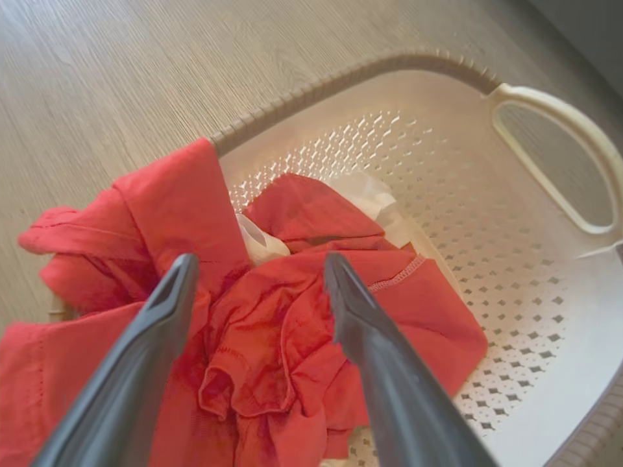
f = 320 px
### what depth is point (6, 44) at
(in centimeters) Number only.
33

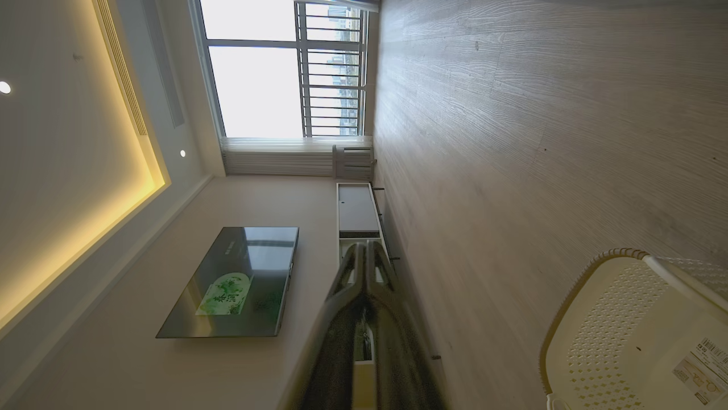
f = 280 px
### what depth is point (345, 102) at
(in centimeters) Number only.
391

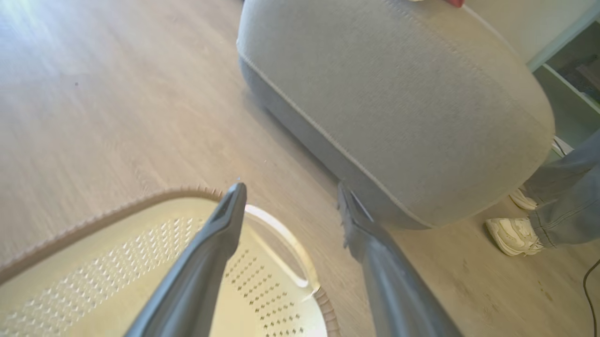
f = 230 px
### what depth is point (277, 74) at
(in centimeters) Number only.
44

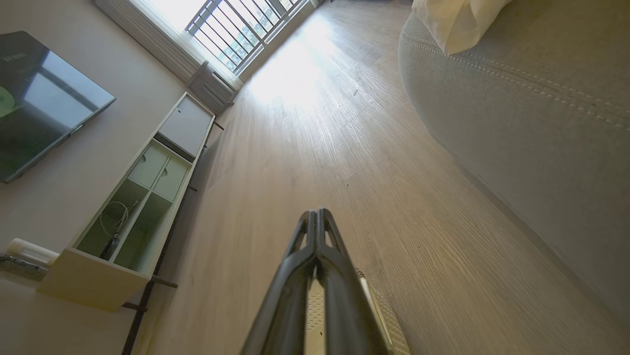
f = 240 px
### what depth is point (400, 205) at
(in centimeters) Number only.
62

